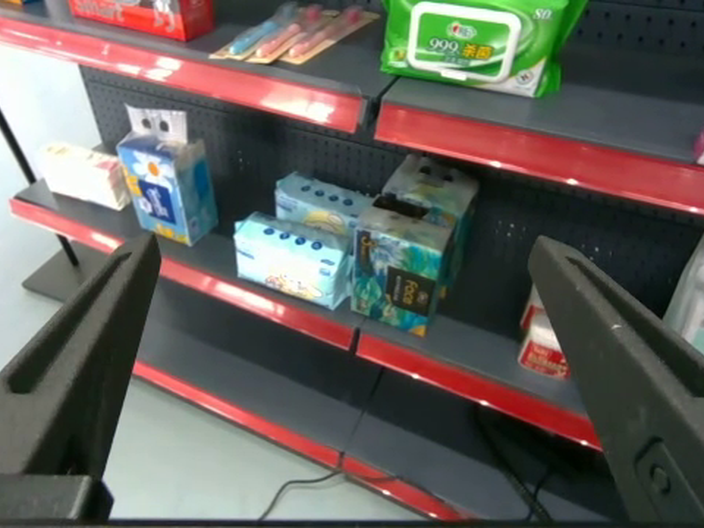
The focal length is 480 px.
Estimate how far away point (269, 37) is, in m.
0.63
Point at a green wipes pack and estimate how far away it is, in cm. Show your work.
Location: (470, 43)
Edges: (385, 48), (559, 48)
Span in the image = 559 - 385 = 174 px
True span ≈ 18.6 cm
Distance = focal length · true span / span in the image = 480 · 18.6 / 174 = 51.3 cm
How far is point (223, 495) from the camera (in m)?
1.06
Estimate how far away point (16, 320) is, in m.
1.41
